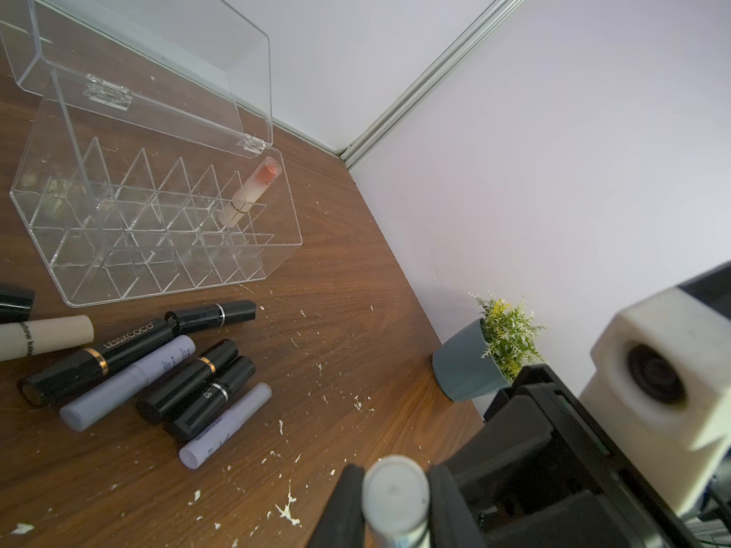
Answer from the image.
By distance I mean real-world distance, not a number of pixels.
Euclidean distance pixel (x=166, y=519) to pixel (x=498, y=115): 30.1 inches
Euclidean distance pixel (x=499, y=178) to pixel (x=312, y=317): 19.7 inches
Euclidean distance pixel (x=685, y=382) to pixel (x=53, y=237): 13.5 inches
